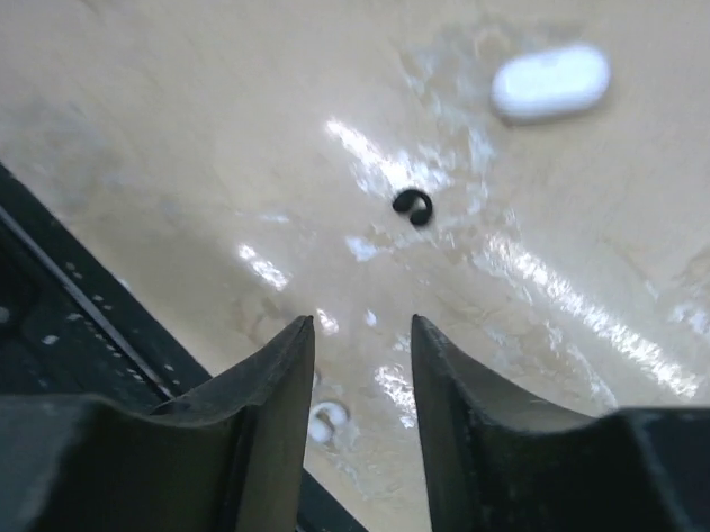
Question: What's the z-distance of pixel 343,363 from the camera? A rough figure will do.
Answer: 29 centimetres.

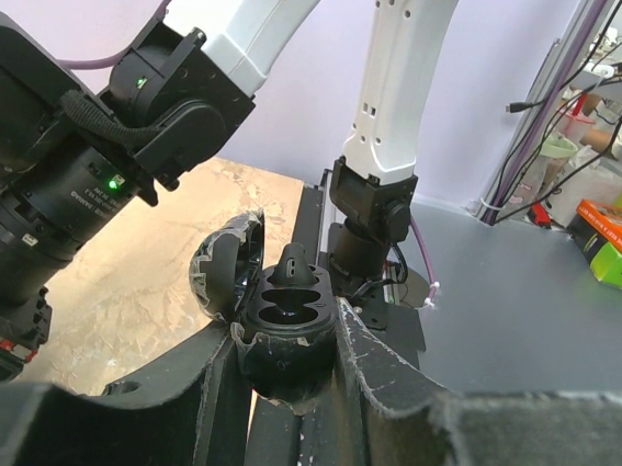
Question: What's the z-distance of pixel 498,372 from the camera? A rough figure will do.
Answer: 44 centimetres.

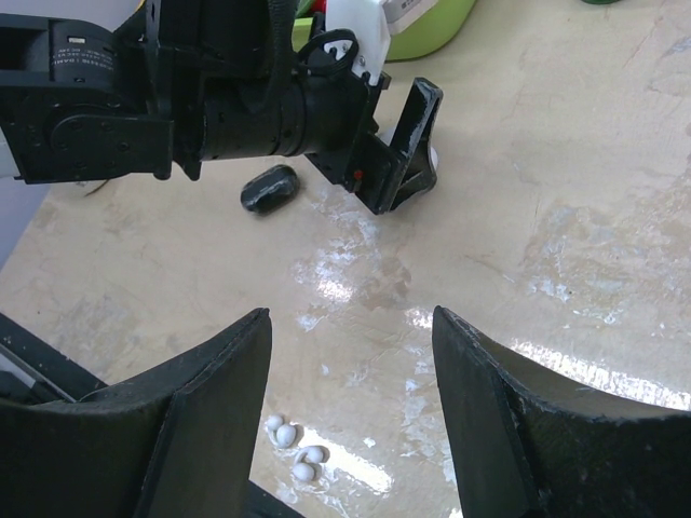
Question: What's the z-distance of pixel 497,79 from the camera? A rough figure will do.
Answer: 40 centimetres.

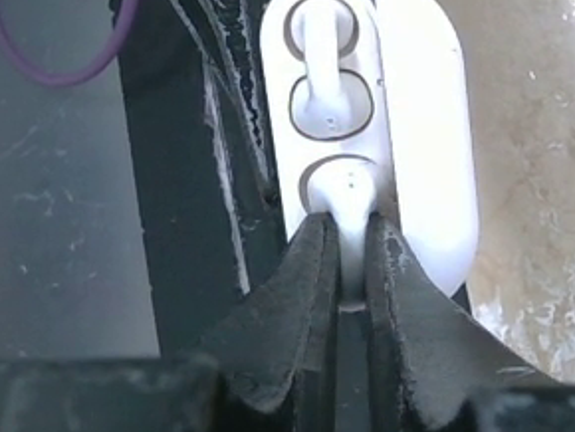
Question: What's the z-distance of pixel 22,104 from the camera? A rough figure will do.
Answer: 43 centimetres.

